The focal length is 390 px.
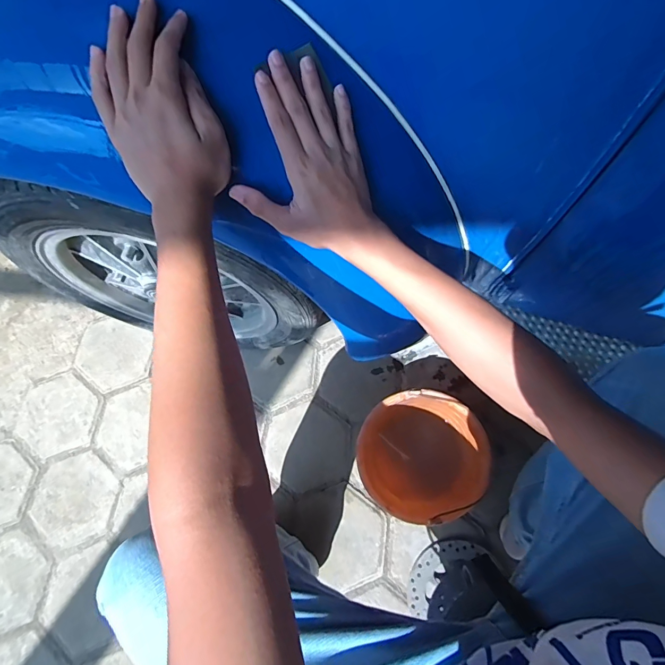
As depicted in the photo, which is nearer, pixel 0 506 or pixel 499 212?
pixel 499 212

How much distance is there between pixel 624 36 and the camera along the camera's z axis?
0.30m

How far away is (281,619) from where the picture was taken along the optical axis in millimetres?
200

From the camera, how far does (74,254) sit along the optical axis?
2.295 ft

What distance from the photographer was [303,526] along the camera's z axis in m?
0.84

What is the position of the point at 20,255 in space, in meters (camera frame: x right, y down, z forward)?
(-0.517, -0.127, 0.641)

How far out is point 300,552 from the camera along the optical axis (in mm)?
724

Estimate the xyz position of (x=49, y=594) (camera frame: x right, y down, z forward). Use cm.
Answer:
(-60.6, 56.0, 82.5)

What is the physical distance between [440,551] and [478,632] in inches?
14.93

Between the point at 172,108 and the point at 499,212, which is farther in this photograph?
the point at 499,212

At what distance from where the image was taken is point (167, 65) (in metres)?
0.32

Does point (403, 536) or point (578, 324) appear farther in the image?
point (403, 536)

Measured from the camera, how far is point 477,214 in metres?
0.52

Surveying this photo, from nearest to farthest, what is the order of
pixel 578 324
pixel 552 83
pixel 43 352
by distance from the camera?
pixel 552 83 < pixel 578 324 < pixel 43 352

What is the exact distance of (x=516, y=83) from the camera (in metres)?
0.37

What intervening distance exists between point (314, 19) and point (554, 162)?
0.29 meters

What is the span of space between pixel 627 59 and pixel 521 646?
1.702 ft

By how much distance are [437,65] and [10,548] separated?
1.19 metres

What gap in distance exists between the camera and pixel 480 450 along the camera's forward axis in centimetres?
75.3

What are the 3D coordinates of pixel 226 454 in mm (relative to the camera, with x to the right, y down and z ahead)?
(-67, 76, 241)

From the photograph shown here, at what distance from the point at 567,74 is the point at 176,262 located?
37.6 centimetres

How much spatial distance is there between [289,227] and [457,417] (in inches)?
21.78

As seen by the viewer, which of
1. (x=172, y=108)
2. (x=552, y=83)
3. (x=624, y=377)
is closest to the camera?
(x=172, y=108)
